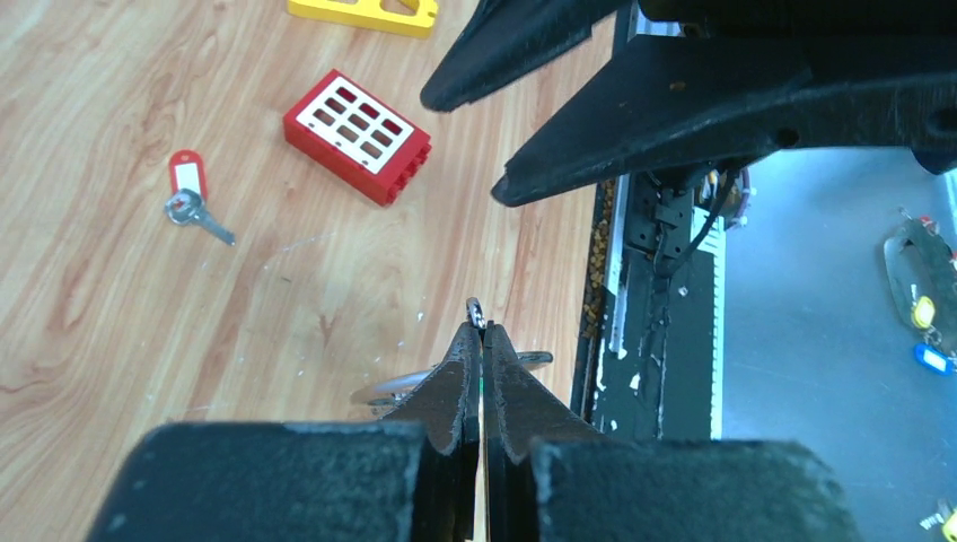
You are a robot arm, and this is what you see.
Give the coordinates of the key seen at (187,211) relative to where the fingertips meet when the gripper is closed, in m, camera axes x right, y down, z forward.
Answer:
(-0.215, -0.064, 0.201)
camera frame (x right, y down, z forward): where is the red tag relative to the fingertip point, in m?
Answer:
(-0.221, -0.093, 0.210)
